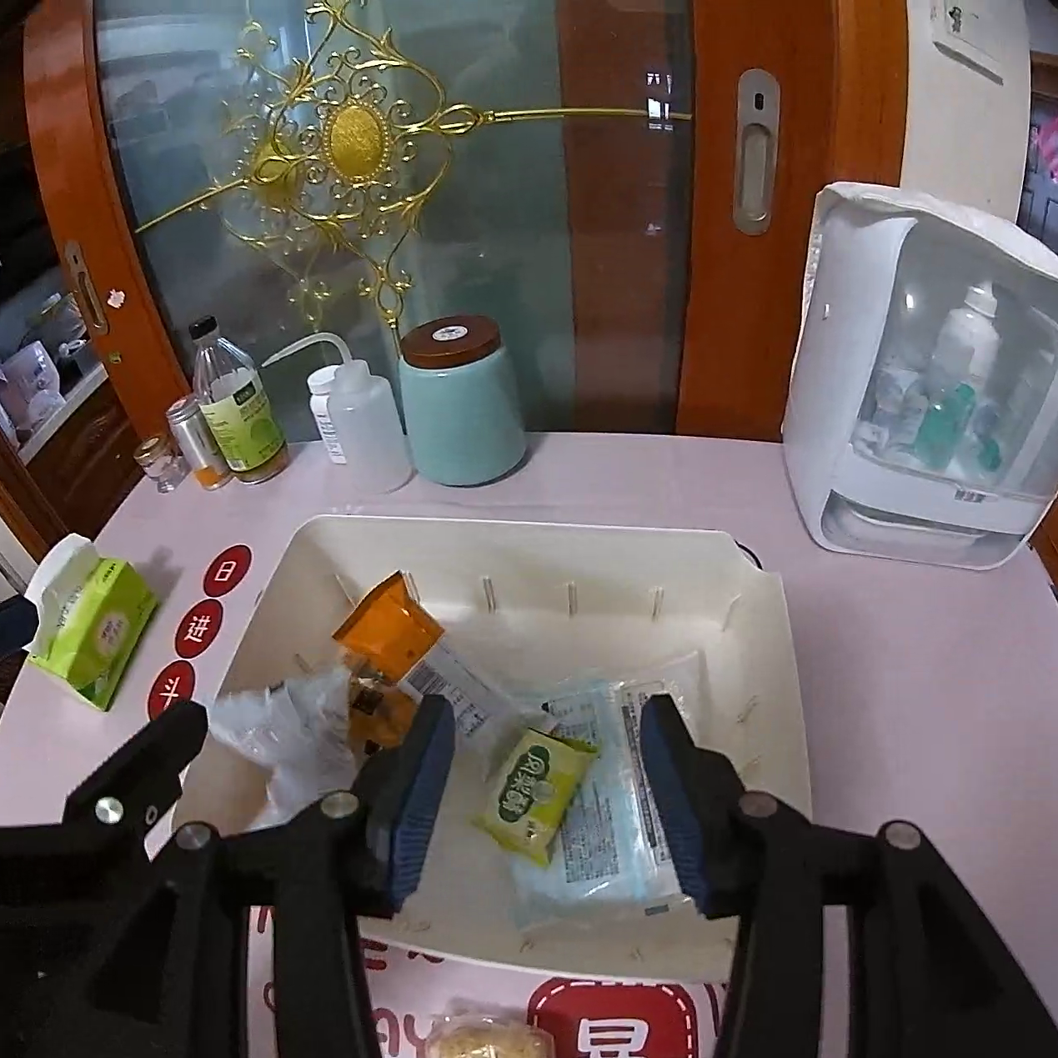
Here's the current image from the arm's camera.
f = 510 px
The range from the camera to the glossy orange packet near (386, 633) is 27.4 centimetres.
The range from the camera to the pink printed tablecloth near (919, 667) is 31.8 centimetres.
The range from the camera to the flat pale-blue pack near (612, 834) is 24.3 centimetres.
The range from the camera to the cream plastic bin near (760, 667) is 28.3 centimetres.
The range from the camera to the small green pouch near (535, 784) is 25.4 centimetres.
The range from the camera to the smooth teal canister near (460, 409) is 40.9 centimetres.
